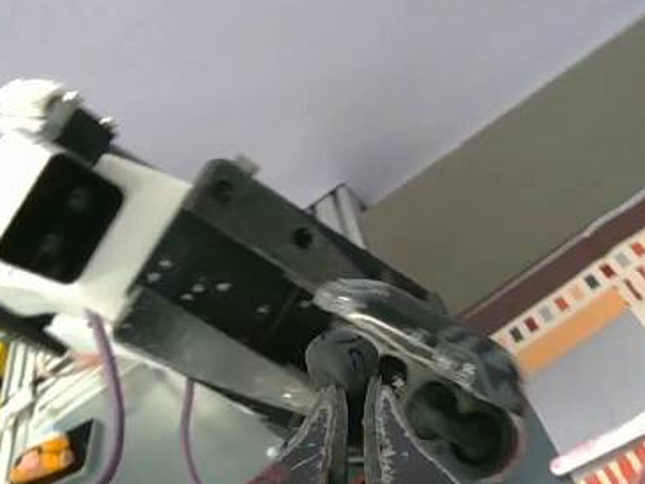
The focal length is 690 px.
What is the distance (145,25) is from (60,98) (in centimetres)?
43.3

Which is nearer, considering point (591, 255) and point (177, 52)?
point (591, 255)

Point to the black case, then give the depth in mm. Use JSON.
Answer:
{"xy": [458, 408], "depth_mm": 183}

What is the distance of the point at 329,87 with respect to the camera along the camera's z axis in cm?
71.3

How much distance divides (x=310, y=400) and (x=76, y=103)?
12.6 cm

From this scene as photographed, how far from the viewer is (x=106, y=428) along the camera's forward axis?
80.2 centimetres

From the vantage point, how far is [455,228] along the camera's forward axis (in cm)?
64.3

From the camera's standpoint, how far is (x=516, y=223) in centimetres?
59.9

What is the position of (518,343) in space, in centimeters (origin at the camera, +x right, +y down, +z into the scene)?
(15.3, 7.9, 52.7)

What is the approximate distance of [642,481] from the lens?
0.389 meters

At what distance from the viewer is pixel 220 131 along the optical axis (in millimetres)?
728

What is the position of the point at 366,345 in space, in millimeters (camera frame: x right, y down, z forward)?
(10, 22, 149)

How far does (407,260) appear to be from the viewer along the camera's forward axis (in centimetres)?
65.9

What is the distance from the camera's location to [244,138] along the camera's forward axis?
737 millimetres

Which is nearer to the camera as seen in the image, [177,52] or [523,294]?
[523,294]

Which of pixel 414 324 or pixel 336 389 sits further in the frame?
pixel 414 324

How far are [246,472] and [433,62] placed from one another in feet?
1.446

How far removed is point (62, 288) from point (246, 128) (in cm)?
49.0
